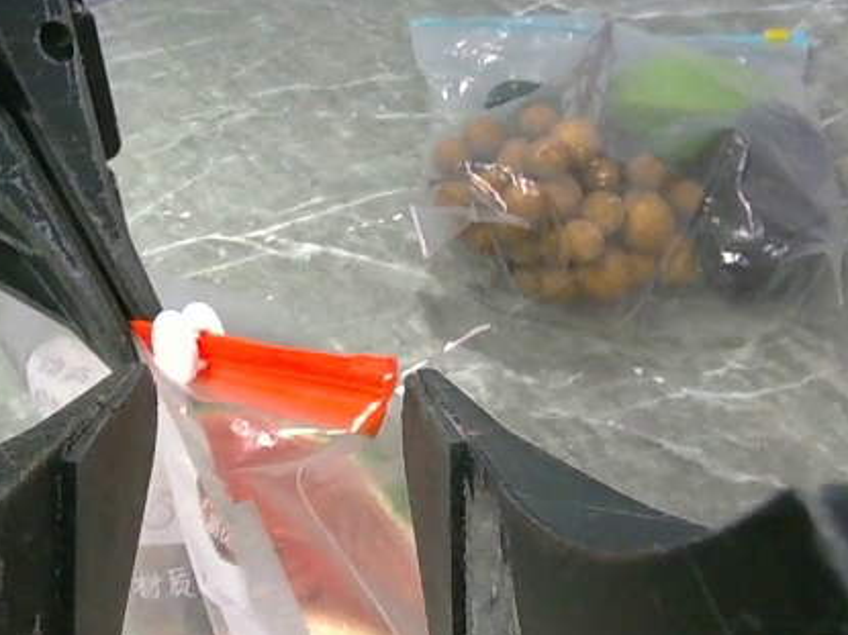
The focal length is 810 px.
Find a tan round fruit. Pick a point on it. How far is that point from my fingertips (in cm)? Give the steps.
Where the fingertips would meet: at (292, 373), depth ≈ 14.9 cm
Tan round fruit: at (650, 221), depth ≈ 40.1 cm
Ahead = object depth − fingertip depth = 40.1 − 14.9 = 25.2 cm
Right of the fingertips ≈ 17.4 cm
Down from the fingertips ≈ -4.7 cm
Distance = √(ahead² + right² + down²) = √(25.2² + 17.4² + (-4.7)²) = 31.0 cm
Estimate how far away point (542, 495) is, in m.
0.08
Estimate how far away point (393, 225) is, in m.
0.51
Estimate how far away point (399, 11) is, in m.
0.66
